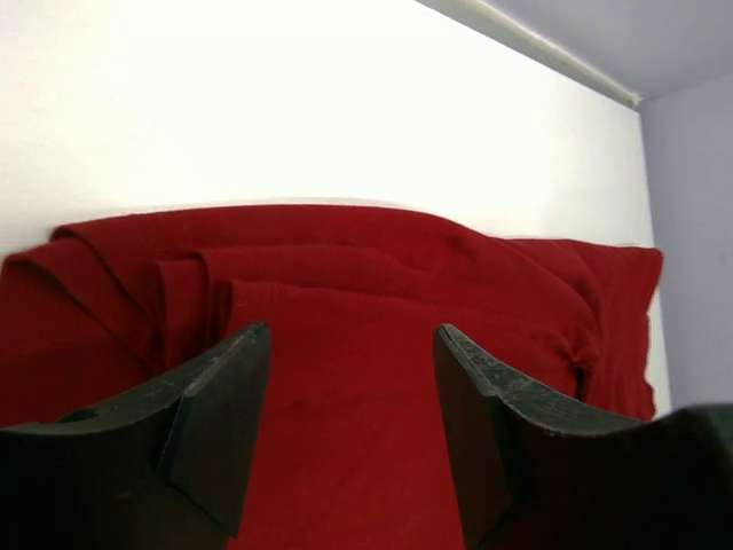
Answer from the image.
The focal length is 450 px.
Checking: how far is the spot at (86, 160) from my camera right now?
approx. 15.6 centimeters

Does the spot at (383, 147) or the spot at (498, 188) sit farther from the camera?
the spot at (498, 188)

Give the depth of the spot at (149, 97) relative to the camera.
approx. 17.2 centimeters

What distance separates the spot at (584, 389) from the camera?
approx. 40.6 centimeters

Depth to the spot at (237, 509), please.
approx. 11.3 centimeters

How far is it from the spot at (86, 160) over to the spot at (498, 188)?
approx. 27.9 centimeters

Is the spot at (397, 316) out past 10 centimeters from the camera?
yes

